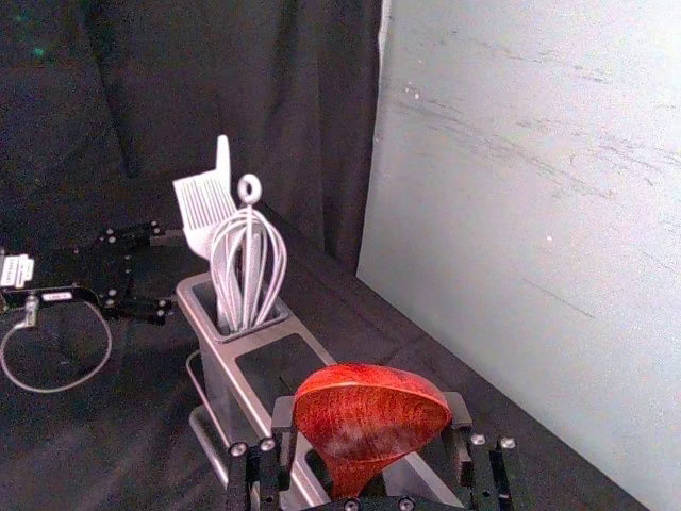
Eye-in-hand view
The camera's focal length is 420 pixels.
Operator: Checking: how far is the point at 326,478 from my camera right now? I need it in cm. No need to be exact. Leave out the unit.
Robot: 20
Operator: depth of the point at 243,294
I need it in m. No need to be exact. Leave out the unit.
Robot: 0.28
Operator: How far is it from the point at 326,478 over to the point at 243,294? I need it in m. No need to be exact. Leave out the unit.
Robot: 0.13
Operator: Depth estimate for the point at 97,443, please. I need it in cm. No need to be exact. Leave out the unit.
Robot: 37
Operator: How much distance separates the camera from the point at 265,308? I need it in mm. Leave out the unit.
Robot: 278
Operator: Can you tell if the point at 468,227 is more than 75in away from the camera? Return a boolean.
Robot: False
